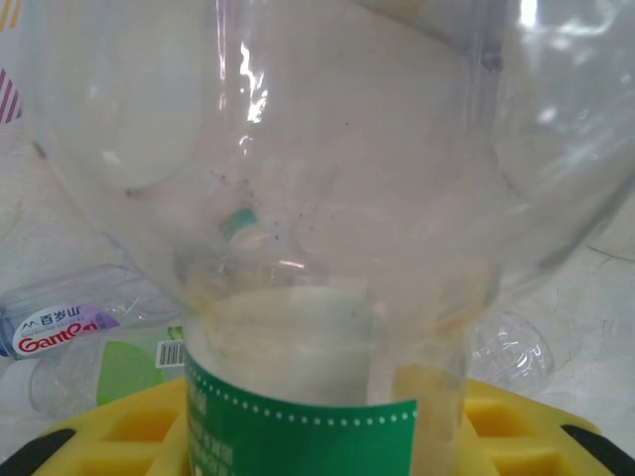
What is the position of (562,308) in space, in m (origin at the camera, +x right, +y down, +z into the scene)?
(0.222, 0.062, 0.343)

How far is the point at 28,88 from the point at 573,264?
59.5cm

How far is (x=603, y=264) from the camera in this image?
37.3 cm

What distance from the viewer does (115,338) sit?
0.813 feet

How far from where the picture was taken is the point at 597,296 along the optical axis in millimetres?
352

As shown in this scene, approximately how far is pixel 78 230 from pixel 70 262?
3.4 centimetres

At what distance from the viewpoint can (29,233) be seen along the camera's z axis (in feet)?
1.157

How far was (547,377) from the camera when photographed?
30.8 centimetres

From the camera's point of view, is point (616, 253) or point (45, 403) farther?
point (616, 253)

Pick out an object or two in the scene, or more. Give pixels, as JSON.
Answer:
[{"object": "green-labelled bottle", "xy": [327, 198]}]

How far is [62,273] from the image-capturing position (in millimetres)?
332

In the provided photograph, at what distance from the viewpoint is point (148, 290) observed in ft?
0.910

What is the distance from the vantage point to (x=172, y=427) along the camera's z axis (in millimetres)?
63

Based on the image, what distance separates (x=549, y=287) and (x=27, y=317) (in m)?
0.419

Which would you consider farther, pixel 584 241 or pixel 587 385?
pixel 584 241

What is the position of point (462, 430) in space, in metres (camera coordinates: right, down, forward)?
(0.024, 0.031, 0.062)

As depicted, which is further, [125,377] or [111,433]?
[125,377]

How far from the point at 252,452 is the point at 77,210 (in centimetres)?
38.9
